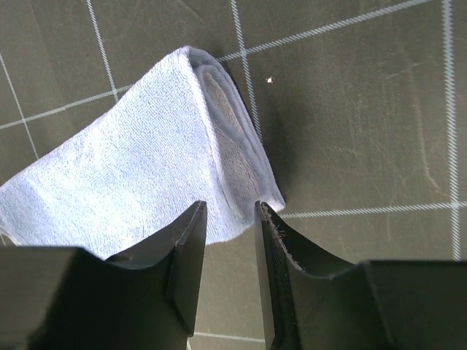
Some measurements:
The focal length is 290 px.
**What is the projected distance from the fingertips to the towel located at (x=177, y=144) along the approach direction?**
4.2 centimeters

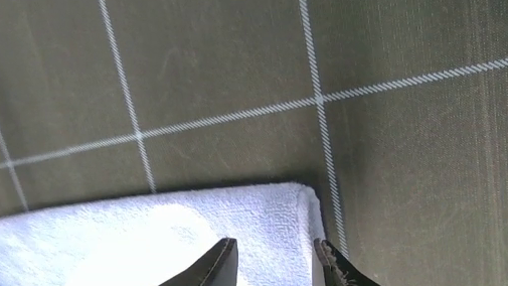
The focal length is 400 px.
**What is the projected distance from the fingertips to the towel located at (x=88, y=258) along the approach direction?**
4.9 centimeters

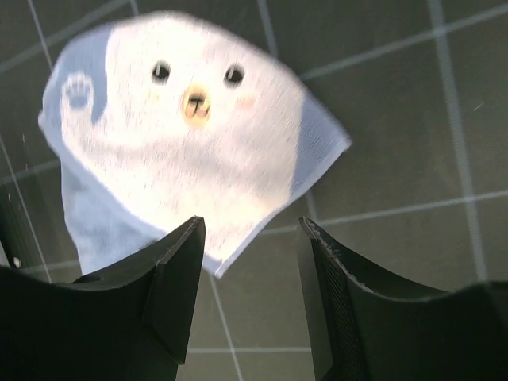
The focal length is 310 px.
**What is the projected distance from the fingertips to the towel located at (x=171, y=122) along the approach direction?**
11.1 centimeters

